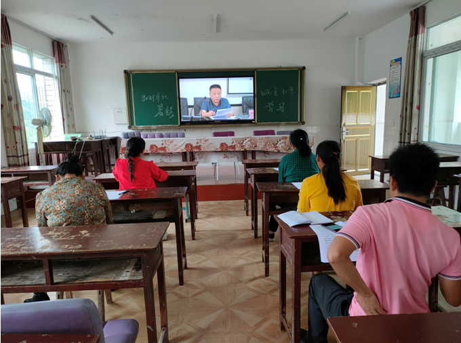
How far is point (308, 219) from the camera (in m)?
1.49
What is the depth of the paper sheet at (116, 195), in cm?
234.6
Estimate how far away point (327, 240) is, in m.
1.29
